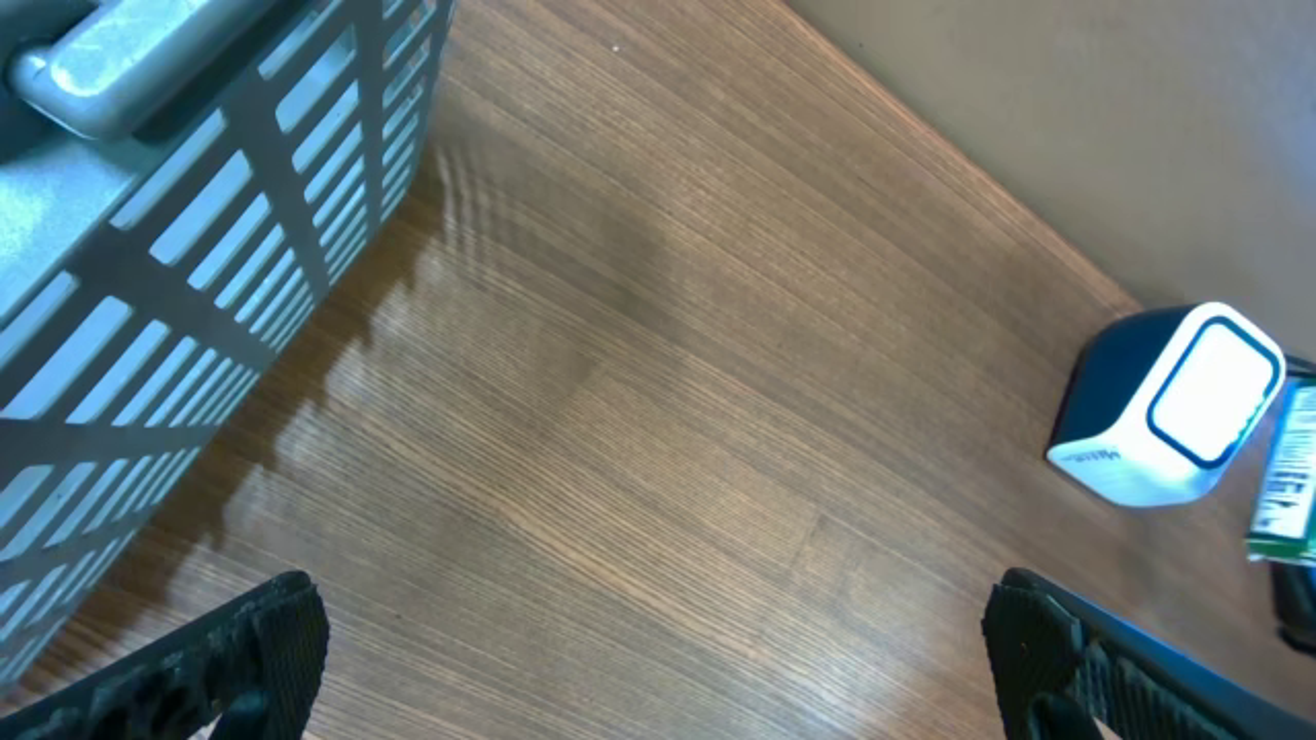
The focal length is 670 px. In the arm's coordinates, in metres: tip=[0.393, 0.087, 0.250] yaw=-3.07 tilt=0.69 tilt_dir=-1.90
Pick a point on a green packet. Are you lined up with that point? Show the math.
Green packet: at (1282, 537)
Where the gripper would land, going straight down: (497, 520)
Error right in the picture: about 0.356 m
Error up in the picture: about -0.004 m
Picture right, in the arm's axes = (cos(yaw), sin(yaw)) = (cos(-3.07), sin(-3.07)) = (-0.997, -0.072)
Picture up, in the arm's axes = (-sin(yaw), cos(yaw)) = (0.072, -0.997)
Move = error right * picture right + error up * picture up = 0.356 * (-0.997, -0.072) + (-0.004) * (0.072, -0.997) = (-0.355, -0.022) m
Target = tip + move = (0.393, 0.087) + (-0.355, -0.022) = (0.038, 0.065) m
Length of the move = sqrt((-0.355)^2 + (-0.022)^2) = 0.356 m
Lined up (within 0.02 m)? 0.356 >= 0.02, so no
